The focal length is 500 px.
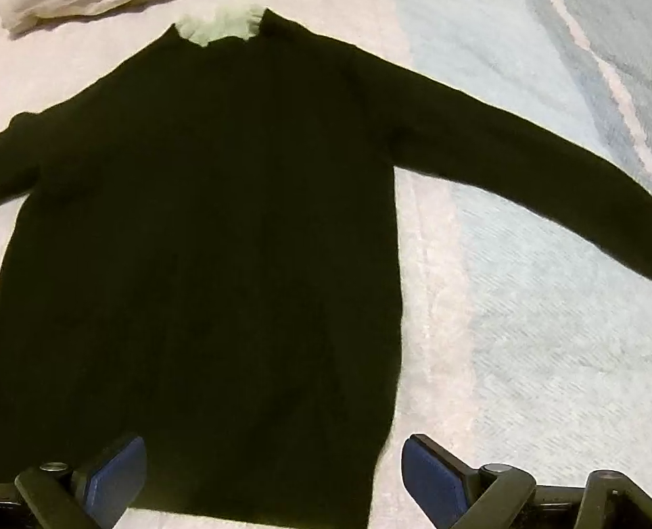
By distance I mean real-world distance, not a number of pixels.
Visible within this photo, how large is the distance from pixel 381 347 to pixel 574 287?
0.20 meters

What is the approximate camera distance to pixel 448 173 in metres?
0.51

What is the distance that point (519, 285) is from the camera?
455 millimetres

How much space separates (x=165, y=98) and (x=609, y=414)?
57.6 centimetres

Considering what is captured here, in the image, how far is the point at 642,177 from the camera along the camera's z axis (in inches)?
20.04

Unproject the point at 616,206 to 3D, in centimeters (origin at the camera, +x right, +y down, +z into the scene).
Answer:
(31.4, -7.0, 48.1)

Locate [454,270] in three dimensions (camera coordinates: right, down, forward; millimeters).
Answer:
(119, 4, 463)

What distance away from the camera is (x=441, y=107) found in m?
0.54

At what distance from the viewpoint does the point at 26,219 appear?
49.6 cm

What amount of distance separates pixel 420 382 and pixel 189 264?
0.23m

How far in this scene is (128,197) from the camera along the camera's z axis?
0.50 meters

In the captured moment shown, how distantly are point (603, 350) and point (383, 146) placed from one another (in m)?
0.30

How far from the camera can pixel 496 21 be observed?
2.075 ft

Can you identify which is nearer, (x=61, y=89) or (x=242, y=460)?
(x=242, y=460)

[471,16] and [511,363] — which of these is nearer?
[511,363]

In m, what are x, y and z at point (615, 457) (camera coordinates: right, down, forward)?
(0.266, 0.162, 0.379)

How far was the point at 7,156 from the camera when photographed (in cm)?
53.7

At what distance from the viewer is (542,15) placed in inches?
25.38

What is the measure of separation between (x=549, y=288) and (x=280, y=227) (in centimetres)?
26.4

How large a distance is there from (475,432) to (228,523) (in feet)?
0.71
